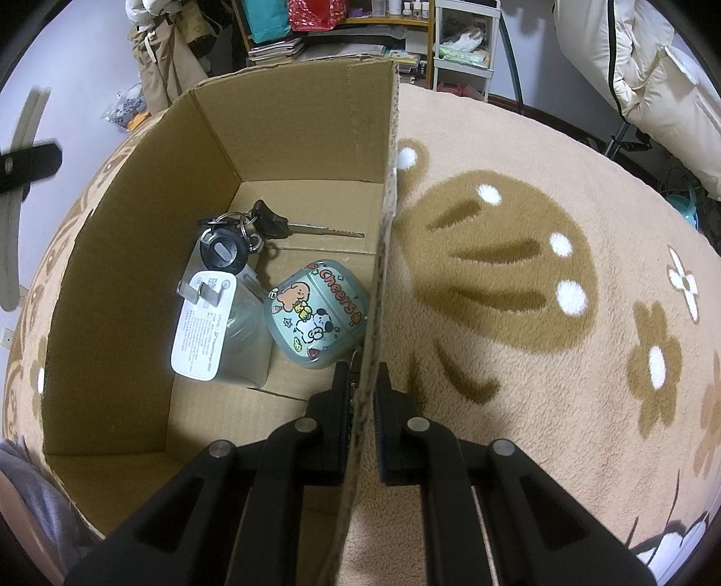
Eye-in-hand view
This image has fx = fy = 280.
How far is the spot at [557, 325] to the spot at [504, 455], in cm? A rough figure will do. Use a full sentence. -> A string stretched from the spot at [557, 325] to the spot at [504, 455] would measure 14 centimeters.
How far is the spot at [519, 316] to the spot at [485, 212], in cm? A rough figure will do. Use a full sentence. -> A string stretched from the spot at [519, 316] to the spot at [485, 212] would measure 9 centimeters.
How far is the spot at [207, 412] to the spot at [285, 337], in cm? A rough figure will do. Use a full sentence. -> A string stretched from the spot at [207, 412] to the spot at [285, 337] would measure 8 centimeters.
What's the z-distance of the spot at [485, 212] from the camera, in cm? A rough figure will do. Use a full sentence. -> The distance from the camera to the spot at [485, 212] is 20 centimeters.
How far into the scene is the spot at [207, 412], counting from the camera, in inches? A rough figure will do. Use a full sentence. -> Seen from the camera, the spot at [207, 412] lies at a depth of 6 inches.
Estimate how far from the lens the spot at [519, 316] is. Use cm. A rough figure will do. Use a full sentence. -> Measured from the camera, the spot at [519, 316] is 16 centimeters away.
